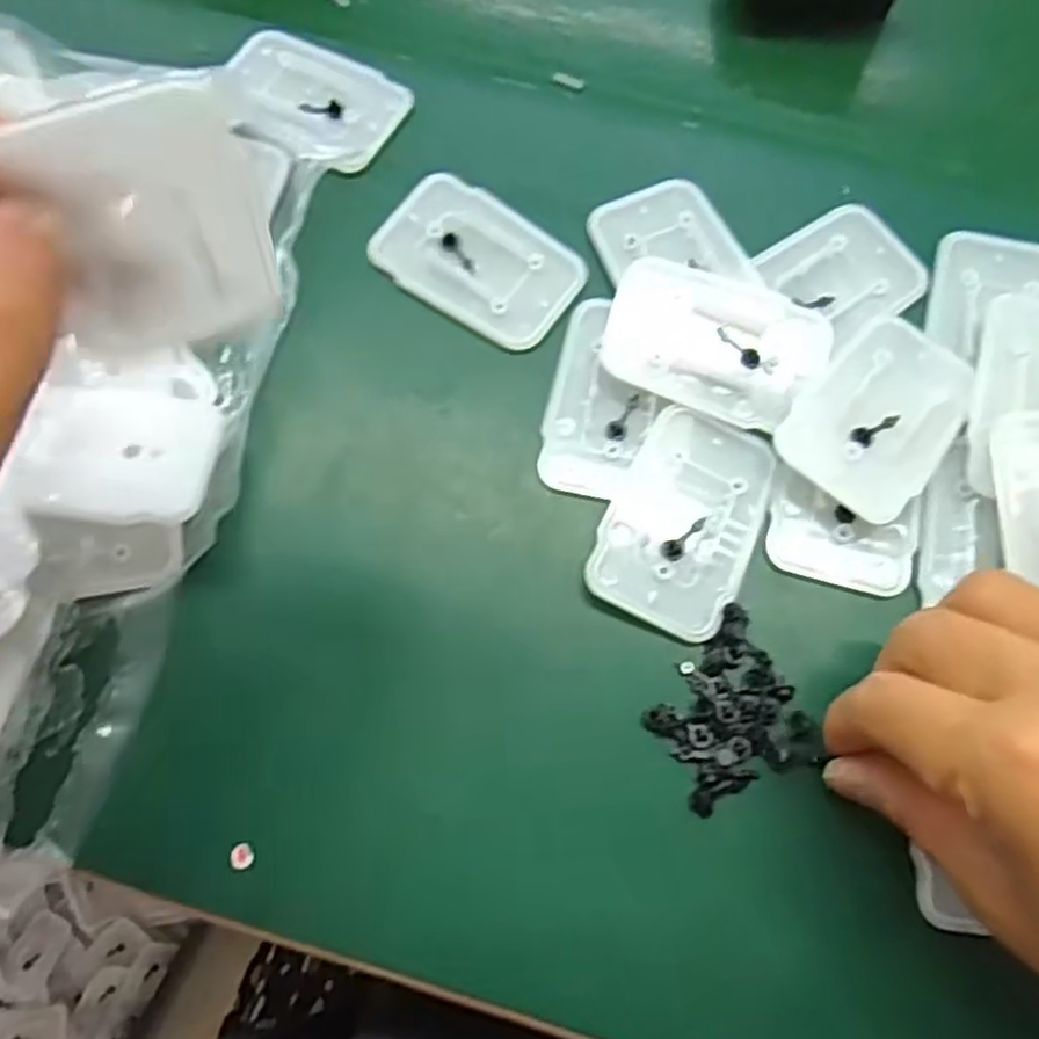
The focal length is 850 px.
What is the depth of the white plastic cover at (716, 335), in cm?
27.4
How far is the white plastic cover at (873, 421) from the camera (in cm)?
26.5
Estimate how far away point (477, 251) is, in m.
0.289
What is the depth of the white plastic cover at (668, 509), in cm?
26.1
